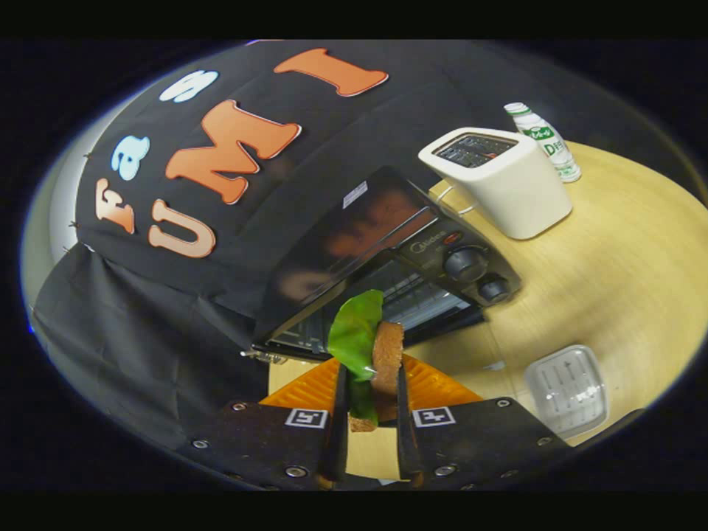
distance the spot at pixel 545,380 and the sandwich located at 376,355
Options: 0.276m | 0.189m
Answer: 0.189m
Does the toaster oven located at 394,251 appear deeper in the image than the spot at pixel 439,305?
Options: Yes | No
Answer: No
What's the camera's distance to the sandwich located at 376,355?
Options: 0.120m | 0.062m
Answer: 0.120m
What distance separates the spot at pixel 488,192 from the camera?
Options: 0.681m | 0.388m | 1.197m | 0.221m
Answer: 0.221m
